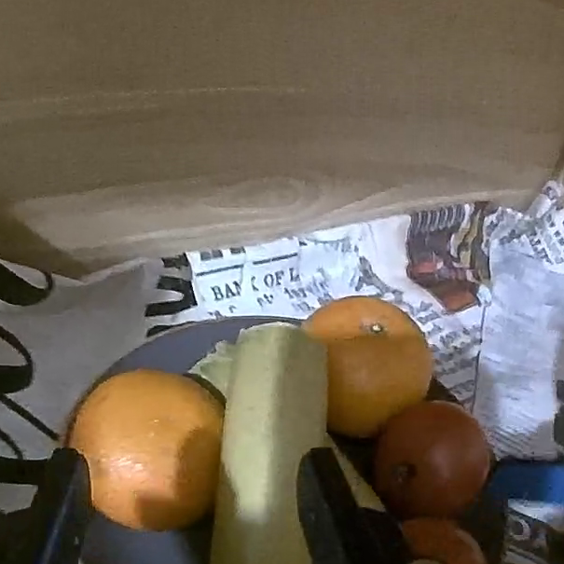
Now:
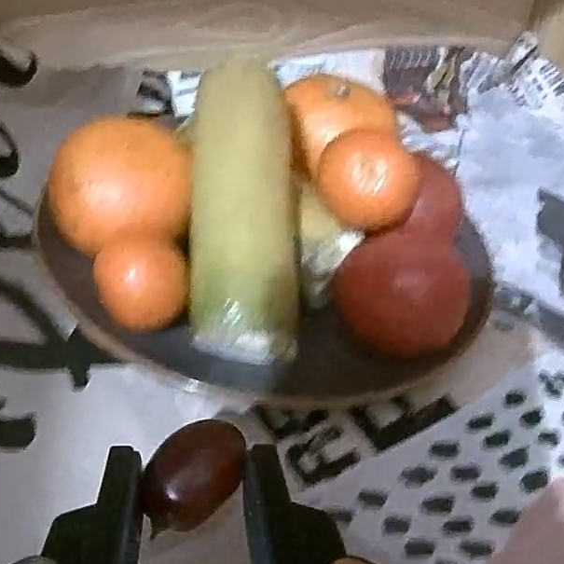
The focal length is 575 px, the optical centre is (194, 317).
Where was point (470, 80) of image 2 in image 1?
[492, 234]
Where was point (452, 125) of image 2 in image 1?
[475, 299]
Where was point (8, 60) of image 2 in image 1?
[24, 280]
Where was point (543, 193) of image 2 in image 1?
[561, 387]
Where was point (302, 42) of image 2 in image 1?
[327, 213]
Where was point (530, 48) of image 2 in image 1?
[556, 198]
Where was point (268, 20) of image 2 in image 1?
[295, 193]
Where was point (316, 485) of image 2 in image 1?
out of view
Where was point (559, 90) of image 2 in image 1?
out of view
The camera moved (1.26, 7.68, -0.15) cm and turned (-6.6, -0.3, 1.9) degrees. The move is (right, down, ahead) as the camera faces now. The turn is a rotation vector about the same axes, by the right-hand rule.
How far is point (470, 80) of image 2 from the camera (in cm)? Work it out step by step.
Match in image 1: (492, 234)
Lens distortion: too large to triangulate
Estimated depth ≈ 42.5 cm
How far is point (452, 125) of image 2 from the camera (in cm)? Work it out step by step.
Match in image 1: (475, 299)
Lens distortion: too large to triangulate
Estimated depth ≈ 37.2 cm
